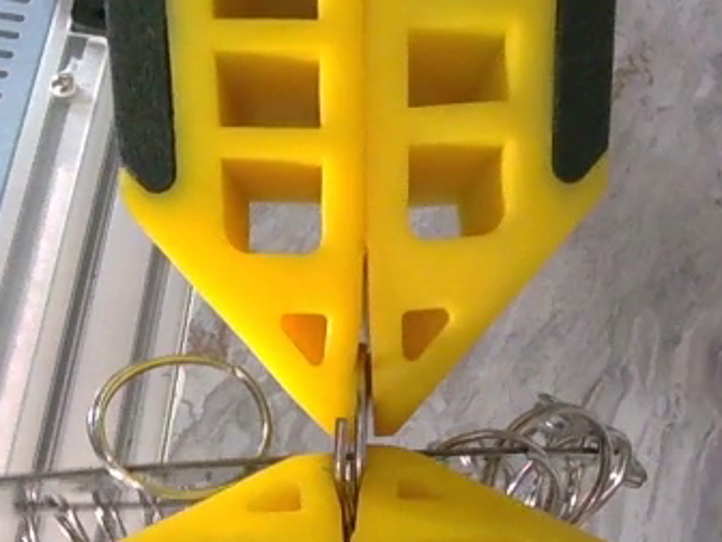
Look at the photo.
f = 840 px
- What's the z-distance of the surface at column 630, row 347 from the camera?
- about 39.7 centimetres
- Depth of the surface at column 652, row 345 from the viewer?
- about 39.9 centimetres
- What distance separates the surface at column 589, row 383 from the camera?
- about 38.8 centimetres
- Depth to the surface at column 445, row 538, please.
- about 7.5 centimetres
- What depth does the camera see the surface at column 65, row 134 at?
- about 38.1 centimetres
